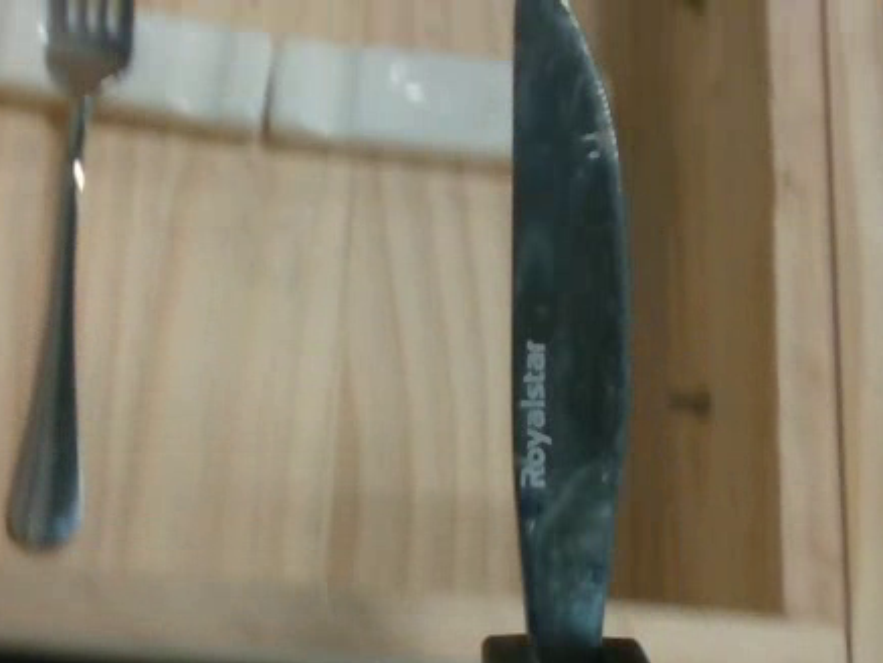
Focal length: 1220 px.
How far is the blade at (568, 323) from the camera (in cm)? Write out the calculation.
True size ≈ 1.6 cm
Edges: (512, 323), (627, 323)
Size in pixels = 627 - 512 = 115 px
Distance from the camera = focal length × true size / size in pixels = 1220 × 1.6 / 115 = 17.0 cm
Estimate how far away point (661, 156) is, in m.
0.41
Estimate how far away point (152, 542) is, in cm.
37.4
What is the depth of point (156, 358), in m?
0.39
